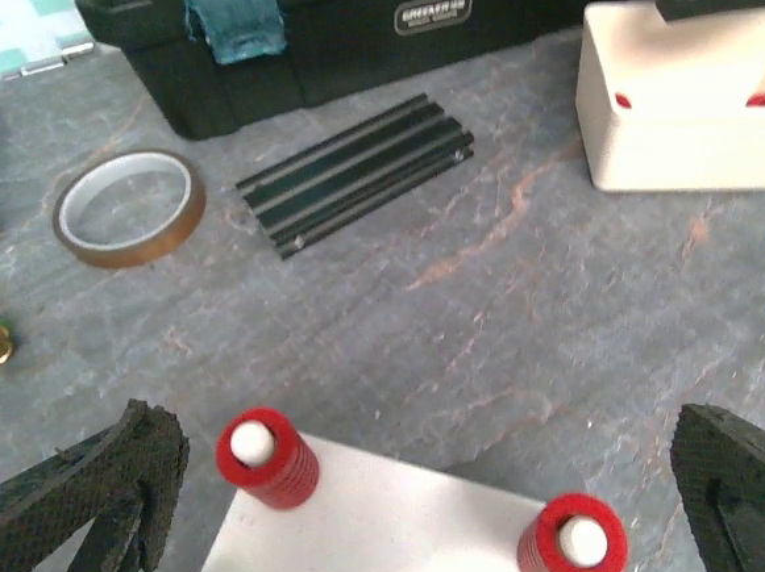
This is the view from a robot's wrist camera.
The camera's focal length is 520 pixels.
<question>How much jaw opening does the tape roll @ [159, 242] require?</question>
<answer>about 3.5in</answer>
